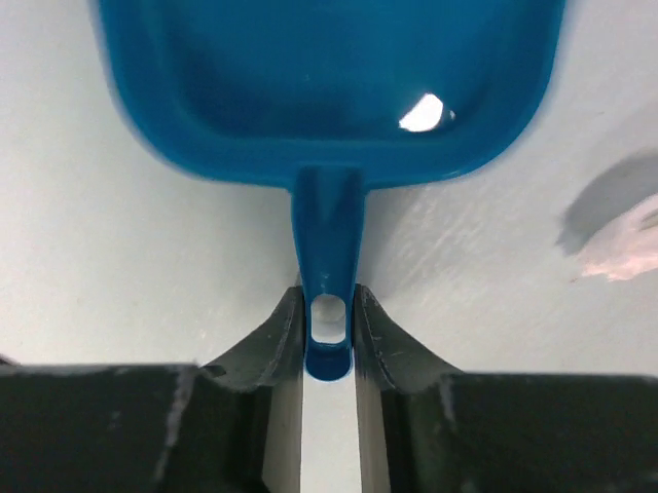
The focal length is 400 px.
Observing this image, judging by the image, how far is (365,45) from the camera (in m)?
0.12

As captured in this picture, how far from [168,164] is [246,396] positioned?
104 mm

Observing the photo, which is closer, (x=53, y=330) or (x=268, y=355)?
(x=268, y=355)

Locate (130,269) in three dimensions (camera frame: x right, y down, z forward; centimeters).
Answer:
(-7.6, 0.8, 14.9)

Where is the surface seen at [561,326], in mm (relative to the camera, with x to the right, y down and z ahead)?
(89, 30, 155)

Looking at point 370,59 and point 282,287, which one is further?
point 282,287

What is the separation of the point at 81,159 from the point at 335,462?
0.16 m

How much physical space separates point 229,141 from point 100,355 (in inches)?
4.25

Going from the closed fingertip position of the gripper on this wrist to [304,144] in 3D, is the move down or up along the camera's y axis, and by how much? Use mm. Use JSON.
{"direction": "up", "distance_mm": 49}

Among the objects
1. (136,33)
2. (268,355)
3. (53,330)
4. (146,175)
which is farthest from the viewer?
(53,330)

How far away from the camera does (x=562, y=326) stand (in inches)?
6.09

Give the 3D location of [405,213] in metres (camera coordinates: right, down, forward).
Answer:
(0.025, -0.012, 0.139)

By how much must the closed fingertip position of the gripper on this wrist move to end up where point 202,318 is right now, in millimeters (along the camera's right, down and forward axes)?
(-50, 10, 7)

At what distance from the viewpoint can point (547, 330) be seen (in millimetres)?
155

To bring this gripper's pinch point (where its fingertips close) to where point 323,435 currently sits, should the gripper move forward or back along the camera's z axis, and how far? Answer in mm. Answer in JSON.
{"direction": "forward", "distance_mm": 28}

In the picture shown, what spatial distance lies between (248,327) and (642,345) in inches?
6.14

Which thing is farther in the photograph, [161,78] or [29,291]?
[29,291]

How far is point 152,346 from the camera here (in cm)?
16.2

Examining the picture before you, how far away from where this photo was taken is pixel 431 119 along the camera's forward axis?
12.4cm

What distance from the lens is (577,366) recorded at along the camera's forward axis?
6.37 inches

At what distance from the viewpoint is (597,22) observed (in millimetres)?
117

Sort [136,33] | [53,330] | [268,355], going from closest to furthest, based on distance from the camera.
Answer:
[268,355] < [136,33] < [53,330]

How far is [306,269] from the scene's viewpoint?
127mm

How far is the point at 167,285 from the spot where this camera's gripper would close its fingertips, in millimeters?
62

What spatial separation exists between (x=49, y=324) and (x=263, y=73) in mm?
130

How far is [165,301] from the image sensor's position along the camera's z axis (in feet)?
0.50

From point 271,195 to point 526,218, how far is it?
89 millimetres
